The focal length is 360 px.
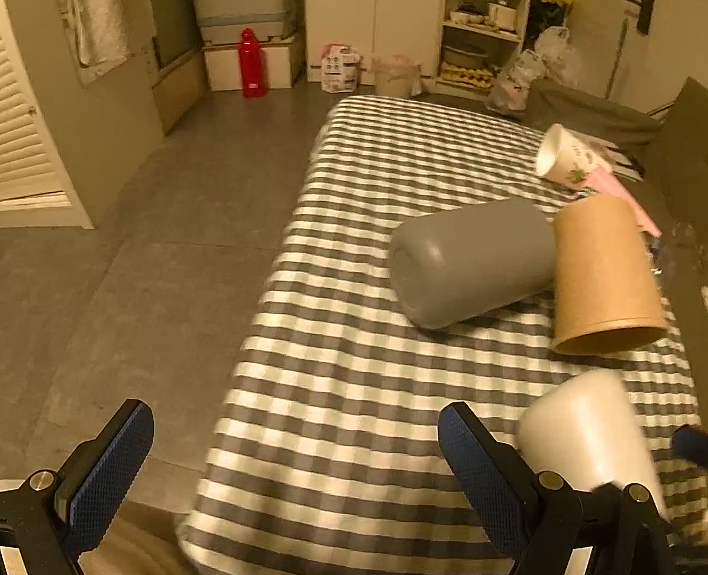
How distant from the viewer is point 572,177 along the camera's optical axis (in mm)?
350

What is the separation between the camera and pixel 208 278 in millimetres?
890

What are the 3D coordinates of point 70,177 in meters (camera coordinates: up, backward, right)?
(0.359, -0.830, -0.852)

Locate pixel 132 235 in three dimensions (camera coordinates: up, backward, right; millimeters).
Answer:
(172, -974, -682)

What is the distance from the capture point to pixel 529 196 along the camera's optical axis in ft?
1.177

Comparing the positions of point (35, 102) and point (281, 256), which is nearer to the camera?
point (281, 256)

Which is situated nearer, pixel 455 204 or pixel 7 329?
pixel 455 204

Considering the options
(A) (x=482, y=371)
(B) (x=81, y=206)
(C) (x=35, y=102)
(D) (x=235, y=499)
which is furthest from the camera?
(B) (x=81, y=206)

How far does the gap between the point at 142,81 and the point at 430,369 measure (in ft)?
4.995

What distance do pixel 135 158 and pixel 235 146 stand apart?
0.411 meters

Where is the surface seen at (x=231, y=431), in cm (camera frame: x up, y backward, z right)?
(-8.0, -18.1, -6.6)

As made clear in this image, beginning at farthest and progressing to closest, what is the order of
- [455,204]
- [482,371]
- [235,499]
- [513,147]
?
[513,147], [455,204], [482,371], [235,499]

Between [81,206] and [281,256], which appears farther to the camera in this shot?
[81,206]

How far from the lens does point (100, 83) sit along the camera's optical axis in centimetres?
86.3

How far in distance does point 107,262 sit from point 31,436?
555mm

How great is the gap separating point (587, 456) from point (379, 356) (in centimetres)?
13.7

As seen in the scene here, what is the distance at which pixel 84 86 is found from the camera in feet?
2.591

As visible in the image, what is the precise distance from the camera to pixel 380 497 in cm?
16.7

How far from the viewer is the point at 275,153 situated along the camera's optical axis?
51.34 inches

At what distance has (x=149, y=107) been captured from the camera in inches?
47.01

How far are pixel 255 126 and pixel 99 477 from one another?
5.332ft

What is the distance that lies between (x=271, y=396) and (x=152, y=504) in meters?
0.602

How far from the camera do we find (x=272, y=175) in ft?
3.945
